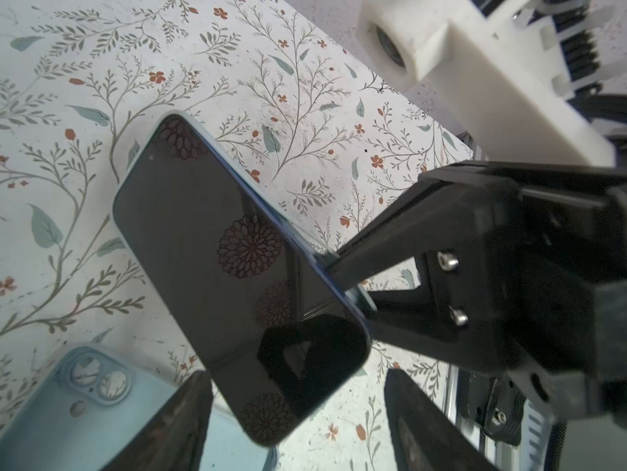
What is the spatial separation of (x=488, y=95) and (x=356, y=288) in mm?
84

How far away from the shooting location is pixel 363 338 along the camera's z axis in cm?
10.7

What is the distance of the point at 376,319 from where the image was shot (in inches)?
4.52

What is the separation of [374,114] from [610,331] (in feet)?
1.112

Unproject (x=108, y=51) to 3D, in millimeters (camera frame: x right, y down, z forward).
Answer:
(-191, -160, 233)

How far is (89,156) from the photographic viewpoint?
0.649 ft

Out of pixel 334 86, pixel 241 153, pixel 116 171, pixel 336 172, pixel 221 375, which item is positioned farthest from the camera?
pixel 334 86

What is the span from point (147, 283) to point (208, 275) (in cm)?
9.9

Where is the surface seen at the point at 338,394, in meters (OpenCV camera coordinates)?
(0.019, 0.122, 0.218)

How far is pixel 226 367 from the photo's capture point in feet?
0.394

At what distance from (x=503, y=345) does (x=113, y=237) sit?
236 millimetres

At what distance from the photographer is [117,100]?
221 mm

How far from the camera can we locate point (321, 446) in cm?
20.0

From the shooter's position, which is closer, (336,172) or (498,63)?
(498,63)

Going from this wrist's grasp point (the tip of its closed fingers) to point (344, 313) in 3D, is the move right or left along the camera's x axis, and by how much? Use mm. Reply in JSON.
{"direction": "right", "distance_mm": 19}

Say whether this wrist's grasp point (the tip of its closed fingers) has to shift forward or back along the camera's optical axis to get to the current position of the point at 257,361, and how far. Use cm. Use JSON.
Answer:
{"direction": "forward", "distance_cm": 2.3}

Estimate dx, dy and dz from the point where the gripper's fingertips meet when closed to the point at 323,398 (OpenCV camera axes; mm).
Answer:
(10, 15, 20)

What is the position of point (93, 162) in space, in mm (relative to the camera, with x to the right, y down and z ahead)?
(-174, -54, 198)

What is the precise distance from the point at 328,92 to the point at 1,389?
1.233 feet

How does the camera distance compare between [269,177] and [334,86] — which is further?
[334,86]

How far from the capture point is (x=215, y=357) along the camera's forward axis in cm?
12.1

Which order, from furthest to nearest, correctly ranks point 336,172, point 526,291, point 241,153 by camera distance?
point 336,172 → point 241,153 → point 526,291

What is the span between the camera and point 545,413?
0.282 ft

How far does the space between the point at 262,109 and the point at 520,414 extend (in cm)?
39.3

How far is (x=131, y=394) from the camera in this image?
16.3cm

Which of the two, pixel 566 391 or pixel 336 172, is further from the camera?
pixel 336 172

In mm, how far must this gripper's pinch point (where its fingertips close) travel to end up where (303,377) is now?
22
